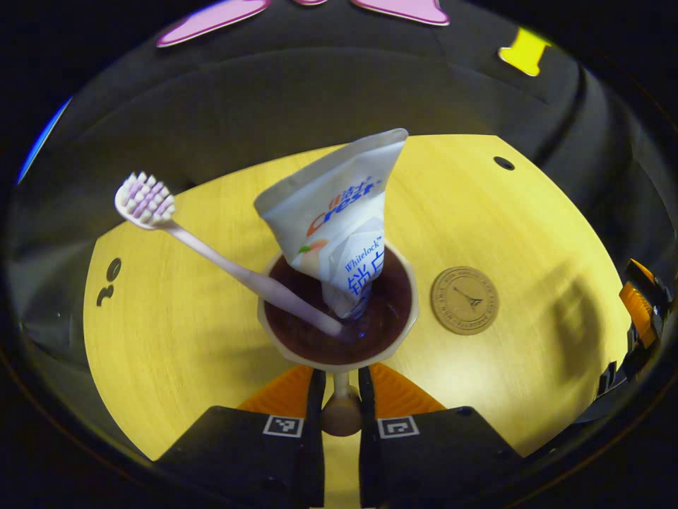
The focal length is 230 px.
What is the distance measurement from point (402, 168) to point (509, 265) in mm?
248

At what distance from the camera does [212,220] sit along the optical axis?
0.311 m

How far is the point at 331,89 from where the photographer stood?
22.7cm

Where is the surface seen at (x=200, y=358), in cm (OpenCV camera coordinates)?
(-16.7, 13.9, 20.8)

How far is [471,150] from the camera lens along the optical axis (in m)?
0.389

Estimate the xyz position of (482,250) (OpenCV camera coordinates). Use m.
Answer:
(0.199, -0.007, 0.269)

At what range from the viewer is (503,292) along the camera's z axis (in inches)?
9.31

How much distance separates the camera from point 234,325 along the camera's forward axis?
230mm

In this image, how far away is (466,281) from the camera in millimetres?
247

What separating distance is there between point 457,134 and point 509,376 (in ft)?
1.836

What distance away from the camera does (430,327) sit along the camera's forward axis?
0.224 metres

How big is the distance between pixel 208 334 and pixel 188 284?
8.6cm

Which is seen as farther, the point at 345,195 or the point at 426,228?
the point at 426,228

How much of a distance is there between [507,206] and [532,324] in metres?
0.231

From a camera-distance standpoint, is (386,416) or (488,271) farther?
(488,271)

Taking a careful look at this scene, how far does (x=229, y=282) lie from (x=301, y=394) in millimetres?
209

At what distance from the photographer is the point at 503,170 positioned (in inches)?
14.20

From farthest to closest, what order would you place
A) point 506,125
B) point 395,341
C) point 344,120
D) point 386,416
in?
point 506,125, point 344,120, point 395,341, point 386,416

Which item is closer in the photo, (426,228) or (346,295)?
(346,295)

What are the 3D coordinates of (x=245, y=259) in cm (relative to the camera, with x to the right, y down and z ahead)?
(-12.1, 0.7, 27.4)

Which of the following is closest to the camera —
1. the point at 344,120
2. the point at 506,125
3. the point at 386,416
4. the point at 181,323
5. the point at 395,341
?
the point at 386,416

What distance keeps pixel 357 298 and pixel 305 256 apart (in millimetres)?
43

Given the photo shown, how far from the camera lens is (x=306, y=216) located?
65mm
